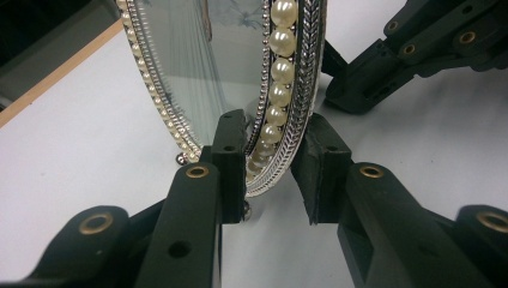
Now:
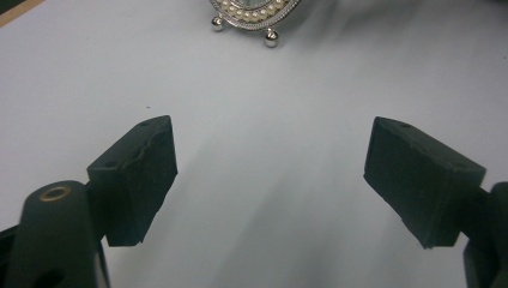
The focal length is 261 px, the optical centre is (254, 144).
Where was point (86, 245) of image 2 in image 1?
on the gripper
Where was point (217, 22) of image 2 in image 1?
[181, 161]
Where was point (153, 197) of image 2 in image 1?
on the gripper
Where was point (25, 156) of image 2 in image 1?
out of view
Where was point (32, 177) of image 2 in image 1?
out of view
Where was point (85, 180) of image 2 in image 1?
out of view
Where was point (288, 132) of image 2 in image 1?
out of view
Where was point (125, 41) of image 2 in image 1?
[80, 182]
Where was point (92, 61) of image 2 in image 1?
[39, 217]
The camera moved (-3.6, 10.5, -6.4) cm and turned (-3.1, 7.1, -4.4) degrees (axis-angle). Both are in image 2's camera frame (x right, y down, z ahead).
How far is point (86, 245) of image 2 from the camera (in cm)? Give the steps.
In image 1: it moves with the camera, so can't triangulate
Depth by eye ≈ 5.1 cm
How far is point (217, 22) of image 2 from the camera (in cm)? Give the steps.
In image 1: (181, 161)
Lens distortion: small
With the camera's turn undone = (181, 161) rotated by (3.1, -7.1, 4.4) degrees = (144, 140)
Parallax in y = 140 - 22 = 118 px
Pixels from centre = 140 - 144 = -4 px
Depth = (focal length * move down - pixels from centre * move ahead) / parallax = (261 * 10.5 - (-4) * (-6.4)) / 118 = (2740.5 - 25.6) / 118 = 2714.9 / 118 = 23.0 cm
